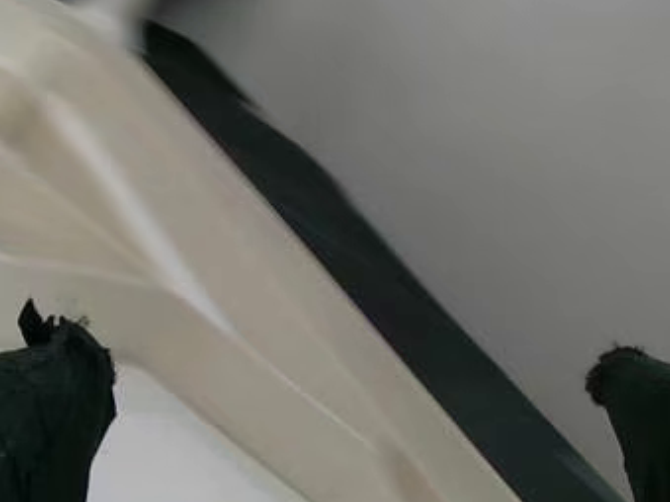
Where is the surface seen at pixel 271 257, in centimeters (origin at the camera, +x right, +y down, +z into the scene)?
(-3.2, 0.4, 41.1)

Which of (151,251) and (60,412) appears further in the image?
(151,251)

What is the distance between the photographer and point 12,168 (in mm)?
312

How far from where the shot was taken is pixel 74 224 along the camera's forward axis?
0.310 m

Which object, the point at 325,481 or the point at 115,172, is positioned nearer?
the point at 325,481

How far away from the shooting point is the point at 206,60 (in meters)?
0.850

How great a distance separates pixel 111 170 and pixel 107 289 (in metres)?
0.165

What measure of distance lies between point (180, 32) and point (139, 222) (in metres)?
0.528

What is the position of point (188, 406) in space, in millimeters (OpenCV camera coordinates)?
(-56, 59, 304)

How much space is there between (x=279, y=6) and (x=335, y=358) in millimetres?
546

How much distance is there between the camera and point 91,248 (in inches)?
12.13

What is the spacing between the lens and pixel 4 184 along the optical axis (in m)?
0.310

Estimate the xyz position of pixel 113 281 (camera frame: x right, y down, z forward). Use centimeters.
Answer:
(-8.0, 1.1, 28.9)

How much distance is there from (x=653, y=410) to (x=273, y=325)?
29.1cm

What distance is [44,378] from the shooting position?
0.082 metres

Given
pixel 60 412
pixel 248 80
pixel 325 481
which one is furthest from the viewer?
pixel 248 80

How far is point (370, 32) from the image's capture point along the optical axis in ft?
2.573

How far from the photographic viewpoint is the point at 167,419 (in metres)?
0.289

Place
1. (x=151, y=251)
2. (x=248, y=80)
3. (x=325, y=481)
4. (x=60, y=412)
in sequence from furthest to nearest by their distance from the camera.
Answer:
(x=248, y=80), (x=151, y=251), (x=325, y=481), (x=60, y=412)

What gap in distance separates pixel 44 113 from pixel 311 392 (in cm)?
19.6

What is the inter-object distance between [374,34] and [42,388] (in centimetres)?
74.0

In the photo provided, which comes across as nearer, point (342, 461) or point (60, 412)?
point (60, 412)

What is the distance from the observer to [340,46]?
79.3 cm
